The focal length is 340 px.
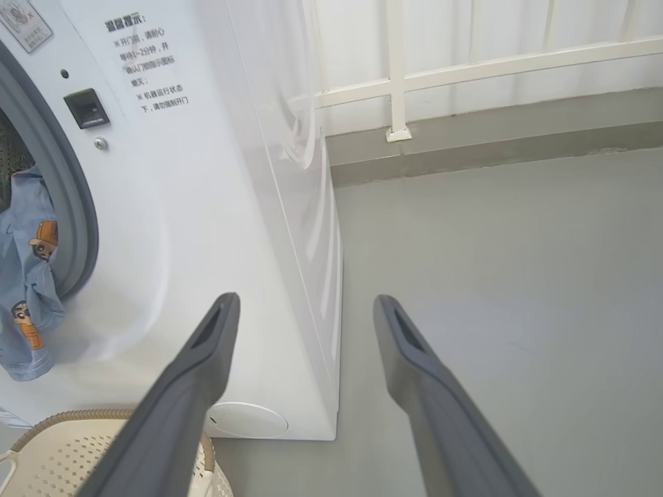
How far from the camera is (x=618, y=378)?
0.416 metres

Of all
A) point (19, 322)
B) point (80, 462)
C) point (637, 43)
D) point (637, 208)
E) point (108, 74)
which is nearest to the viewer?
point (108, 74)

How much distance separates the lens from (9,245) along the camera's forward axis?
0.272 metres

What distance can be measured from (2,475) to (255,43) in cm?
50.8

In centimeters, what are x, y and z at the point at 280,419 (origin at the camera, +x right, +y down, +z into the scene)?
(-5.4, 18.4, 36.1)

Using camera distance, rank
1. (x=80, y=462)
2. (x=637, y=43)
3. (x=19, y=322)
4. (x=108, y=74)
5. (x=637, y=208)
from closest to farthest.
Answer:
(x=108, y=74) < (x=19, y=322) < (x=80, y=462) < (x=637, y=208) < (x=637, y=43)

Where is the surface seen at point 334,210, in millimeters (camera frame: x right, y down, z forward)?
(5, -64, 576)

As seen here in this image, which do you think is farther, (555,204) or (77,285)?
(555,204)

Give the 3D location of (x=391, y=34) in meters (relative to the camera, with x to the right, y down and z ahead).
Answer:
(0.123, -0.440, 0.705)

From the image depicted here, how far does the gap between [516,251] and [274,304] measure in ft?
1.636

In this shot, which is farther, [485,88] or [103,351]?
[485,88]

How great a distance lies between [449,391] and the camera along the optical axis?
7.1 cm

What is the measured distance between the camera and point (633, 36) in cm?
73.7

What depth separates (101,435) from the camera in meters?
0.375

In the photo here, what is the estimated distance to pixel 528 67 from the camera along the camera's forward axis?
75.8cm

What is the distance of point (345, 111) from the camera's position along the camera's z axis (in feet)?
2.775

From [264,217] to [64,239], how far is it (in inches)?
6.45

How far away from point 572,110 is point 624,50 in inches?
5.65

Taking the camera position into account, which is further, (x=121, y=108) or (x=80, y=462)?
(x=80, y=462)

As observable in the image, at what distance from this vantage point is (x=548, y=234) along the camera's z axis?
0.617m

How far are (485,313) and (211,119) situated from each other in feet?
1.576

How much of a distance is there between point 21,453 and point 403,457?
432 mm

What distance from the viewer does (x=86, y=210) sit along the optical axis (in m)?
0.222
